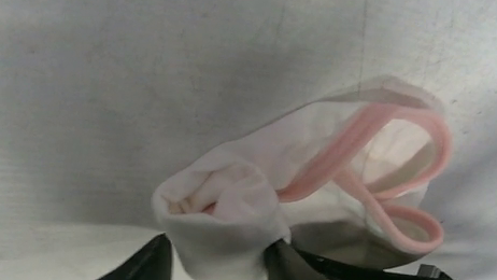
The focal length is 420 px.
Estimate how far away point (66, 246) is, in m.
0.15
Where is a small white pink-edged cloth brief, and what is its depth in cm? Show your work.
Pixel: (330, 180)
Edges: (187, 273), (447, 131)
Size in the image = √((447 - 187)² + (273 - 131)²) = 296 px
True size ≈ 10.8 cm
Distance = focal length × true size / size in the image = 420 × 10.8 / 296 = 15.3 cm
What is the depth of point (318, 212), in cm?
16.9
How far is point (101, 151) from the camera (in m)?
0.12
